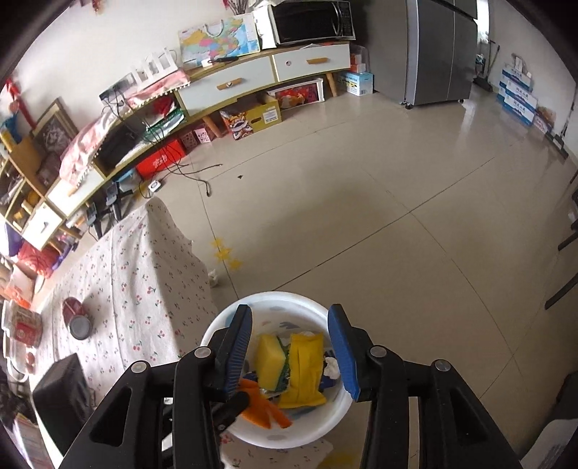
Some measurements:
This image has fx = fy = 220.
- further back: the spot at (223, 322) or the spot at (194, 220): The spot at (194, 220)
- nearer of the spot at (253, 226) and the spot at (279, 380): The spot at (279, 380)
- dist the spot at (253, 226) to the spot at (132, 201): 78.6 centimeters
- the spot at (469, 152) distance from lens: 74.1 centimeters
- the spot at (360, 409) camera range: 41.0 centimeters
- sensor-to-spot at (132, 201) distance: 94.8 centimeters
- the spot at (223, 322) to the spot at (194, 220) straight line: 61.8 centimeters
